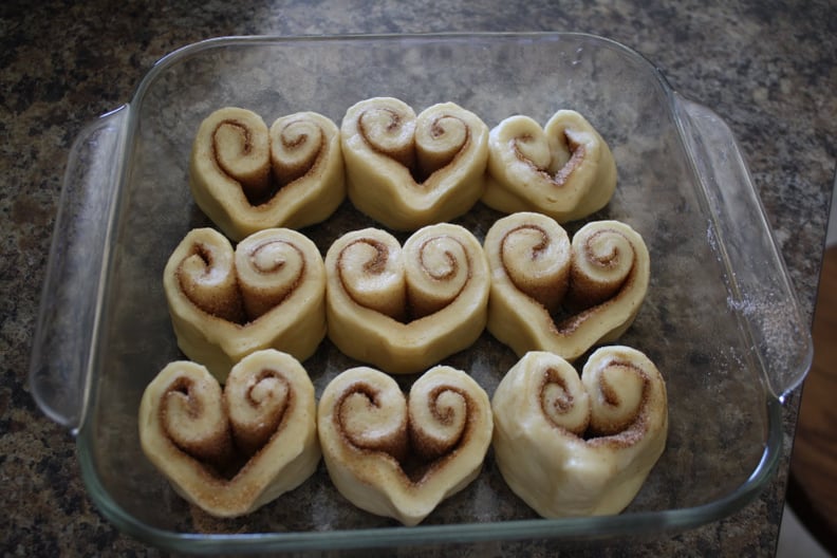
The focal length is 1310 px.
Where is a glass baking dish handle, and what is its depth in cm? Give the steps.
Location: (77, 270)
Edge pixels: (52, 419), (106, 114)
Span in pixels = sqrt((106 - 52)^2 + (419 - 114)^2) = 310 px
True span: about 10.1 cm
Distance = focal length * true span / span in pixels = 1310 * 10.1 / 310 = 42.7 cm
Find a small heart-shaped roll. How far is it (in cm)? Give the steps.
Location: (233, 432)
Edge pixels: (140, 436), (315, 426)
Span in pixels = sqrt((315 - 140)^2 + (436 - 426)^2) = 175 px
True span: about 5.6 cm
Distance = focal length * true span / span in pixels = 1310 * 5.6 / 175 = 41.9 cm
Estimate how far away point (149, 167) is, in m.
0.479
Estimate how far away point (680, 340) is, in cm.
45.7
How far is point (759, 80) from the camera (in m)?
0.550
